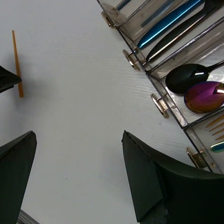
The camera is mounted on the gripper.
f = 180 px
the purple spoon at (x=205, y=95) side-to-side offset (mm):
right: 151
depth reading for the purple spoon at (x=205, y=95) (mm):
221
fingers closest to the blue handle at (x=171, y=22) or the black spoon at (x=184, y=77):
black spoon
